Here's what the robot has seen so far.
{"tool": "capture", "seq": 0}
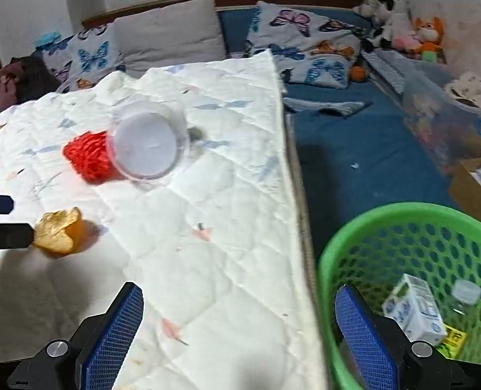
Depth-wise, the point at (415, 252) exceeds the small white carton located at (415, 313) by 2in.
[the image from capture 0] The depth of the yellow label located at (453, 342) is 11in.
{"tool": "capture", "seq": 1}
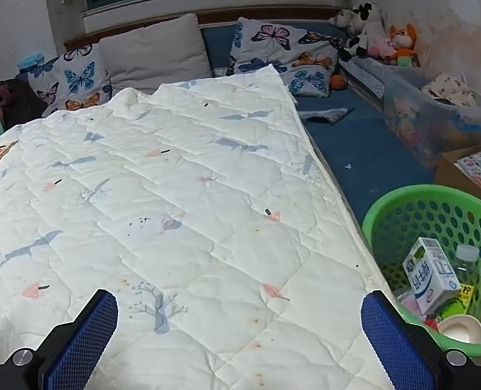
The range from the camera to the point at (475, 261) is 14in.
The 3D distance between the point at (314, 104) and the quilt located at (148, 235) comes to 49in.
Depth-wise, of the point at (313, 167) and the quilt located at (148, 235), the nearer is the quilt located at (148, 235).
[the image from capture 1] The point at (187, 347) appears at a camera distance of 8in.
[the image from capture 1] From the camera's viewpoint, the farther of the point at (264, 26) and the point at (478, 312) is the point at (264, 26).
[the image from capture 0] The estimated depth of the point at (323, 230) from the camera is 26in.
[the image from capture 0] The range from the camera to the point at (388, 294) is 15in.
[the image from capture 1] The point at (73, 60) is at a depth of 59in.
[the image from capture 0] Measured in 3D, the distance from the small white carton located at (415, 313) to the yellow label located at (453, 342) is 3in.
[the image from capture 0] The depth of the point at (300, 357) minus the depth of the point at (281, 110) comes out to -10in.
